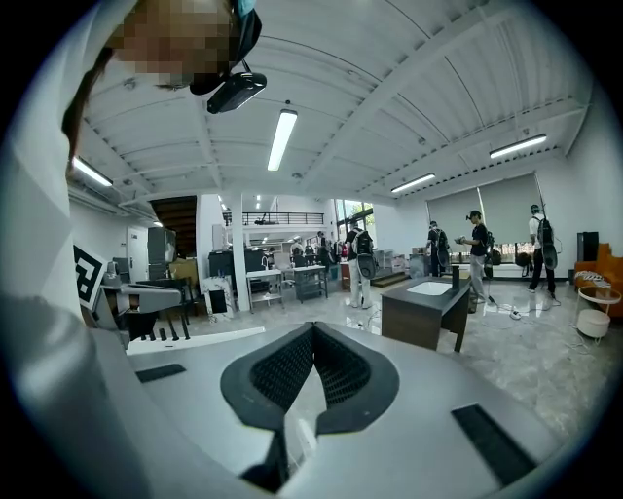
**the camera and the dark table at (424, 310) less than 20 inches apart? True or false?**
False

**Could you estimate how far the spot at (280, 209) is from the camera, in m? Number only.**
5.145

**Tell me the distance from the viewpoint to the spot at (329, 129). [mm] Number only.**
1815

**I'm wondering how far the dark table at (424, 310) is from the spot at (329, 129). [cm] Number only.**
247.2

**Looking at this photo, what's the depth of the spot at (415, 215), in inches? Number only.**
172.4

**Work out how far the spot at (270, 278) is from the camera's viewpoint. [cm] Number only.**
318.1

